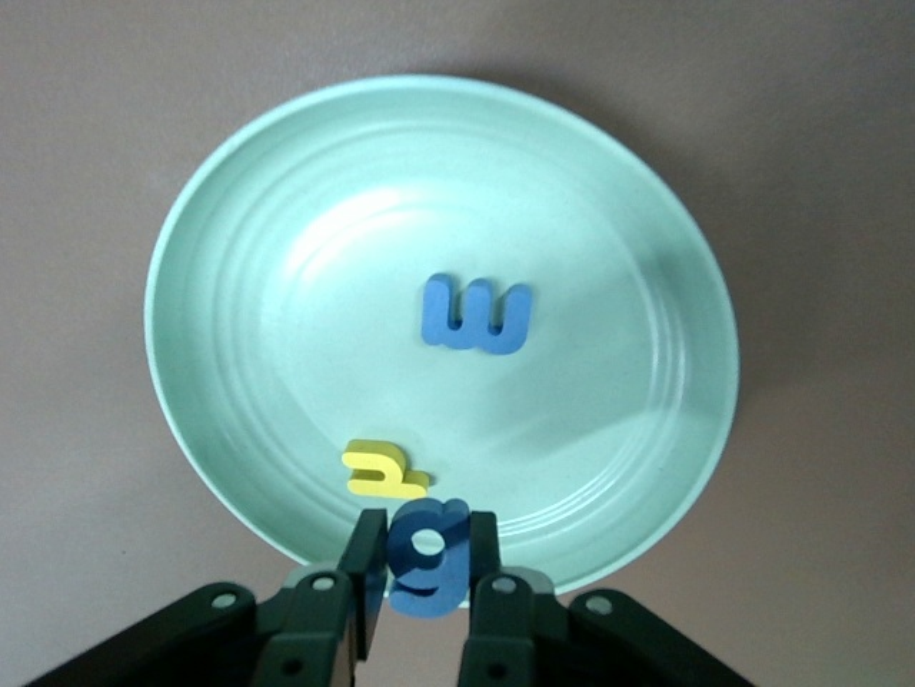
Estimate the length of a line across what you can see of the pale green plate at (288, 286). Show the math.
Physical size ≈ 19.1 cm
Opposite edges: (146, 294), (737, 363)
Apparent size = √((737 - 146)² + (363 - 294)²) = 595 px
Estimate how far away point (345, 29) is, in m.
0.166
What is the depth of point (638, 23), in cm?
15.6
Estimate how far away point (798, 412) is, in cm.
20.1
